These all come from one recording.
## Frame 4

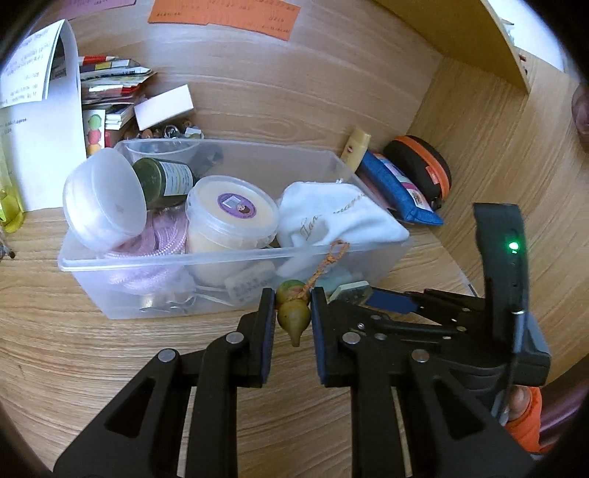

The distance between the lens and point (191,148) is 21 cm.
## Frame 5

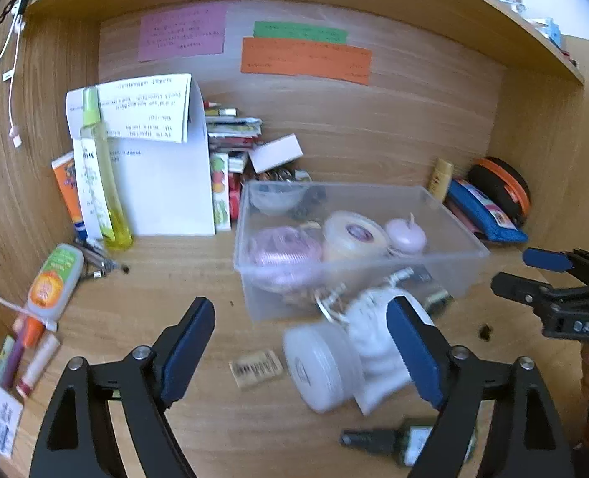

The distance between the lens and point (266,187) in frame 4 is 29 cm.
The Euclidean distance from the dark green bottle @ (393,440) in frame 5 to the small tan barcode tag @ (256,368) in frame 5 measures 12 cm.
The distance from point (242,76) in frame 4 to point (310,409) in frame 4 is 39 cm.
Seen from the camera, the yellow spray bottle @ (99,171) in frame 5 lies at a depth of 23 cm.
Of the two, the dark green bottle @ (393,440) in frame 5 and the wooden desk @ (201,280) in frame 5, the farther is the wooden desk.
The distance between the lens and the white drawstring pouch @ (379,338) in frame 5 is 15 cm.
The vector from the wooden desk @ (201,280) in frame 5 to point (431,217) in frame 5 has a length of 31 cm.
